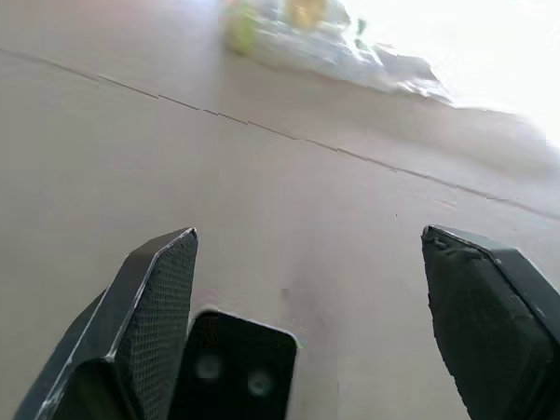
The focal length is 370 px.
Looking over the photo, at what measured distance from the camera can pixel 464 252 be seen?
0.256ft

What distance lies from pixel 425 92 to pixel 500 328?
0.786ft

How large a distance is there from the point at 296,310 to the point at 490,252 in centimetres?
9.3

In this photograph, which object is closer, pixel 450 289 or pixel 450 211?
pixel 450 289

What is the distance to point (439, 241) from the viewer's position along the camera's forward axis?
0.300 ft

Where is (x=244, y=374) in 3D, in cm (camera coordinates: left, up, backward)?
(1.2, -5.8, -12.8)

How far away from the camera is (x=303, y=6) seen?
255 mm

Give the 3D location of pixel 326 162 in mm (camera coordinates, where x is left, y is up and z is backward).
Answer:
(-29, 30, -232)

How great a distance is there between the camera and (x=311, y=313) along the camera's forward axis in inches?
6.01

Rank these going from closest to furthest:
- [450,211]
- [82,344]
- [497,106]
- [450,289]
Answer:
[82,344] < [450,289] < [450,211] < [497,106]

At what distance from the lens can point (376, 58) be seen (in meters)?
0.259

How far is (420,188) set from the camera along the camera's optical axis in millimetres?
236

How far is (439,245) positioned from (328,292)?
77mm

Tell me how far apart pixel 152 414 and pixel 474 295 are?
0.065 m

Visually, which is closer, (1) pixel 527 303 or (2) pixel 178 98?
(1) pixel 527 303

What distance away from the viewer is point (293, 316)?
0.150m

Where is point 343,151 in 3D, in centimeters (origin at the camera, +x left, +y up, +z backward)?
(-4.2, 3.9, -24.5)

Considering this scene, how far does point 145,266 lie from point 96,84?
0.662ft

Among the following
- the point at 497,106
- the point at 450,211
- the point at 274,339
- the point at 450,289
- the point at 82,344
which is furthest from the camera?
the point at 497,106

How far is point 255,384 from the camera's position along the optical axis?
0.127 metres

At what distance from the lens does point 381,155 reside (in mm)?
252

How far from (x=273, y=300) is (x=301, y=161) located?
0.330 feet

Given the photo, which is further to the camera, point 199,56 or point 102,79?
point 199,56
